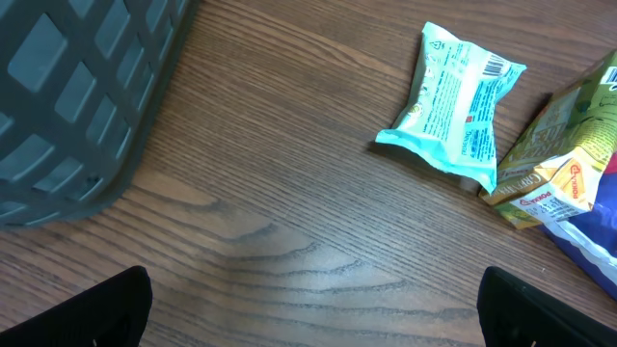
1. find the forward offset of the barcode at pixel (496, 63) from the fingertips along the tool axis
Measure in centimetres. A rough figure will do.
approx. 18 centimetres
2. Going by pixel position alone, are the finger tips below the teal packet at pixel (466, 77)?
yes
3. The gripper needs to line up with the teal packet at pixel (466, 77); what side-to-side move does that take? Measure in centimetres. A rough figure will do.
right: 12 centimetres
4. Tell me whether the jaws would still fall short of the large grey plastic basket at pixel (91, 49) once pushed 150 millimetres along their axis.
no
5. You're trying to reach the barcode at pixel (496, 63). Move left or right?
right
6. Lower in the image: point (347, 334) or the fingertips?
point (347, 334)
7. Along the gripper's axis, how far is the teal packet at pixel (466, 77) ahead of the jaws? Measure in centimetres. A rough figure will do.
approx. 17 centimetres
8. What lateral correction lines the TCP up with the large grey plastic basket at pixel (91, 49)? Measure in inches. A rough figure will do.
left: 3 inches
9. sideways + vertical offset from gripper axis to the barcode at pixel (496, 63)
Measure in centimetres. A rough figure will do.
right: 14 centimetres, up: 4 centimetres
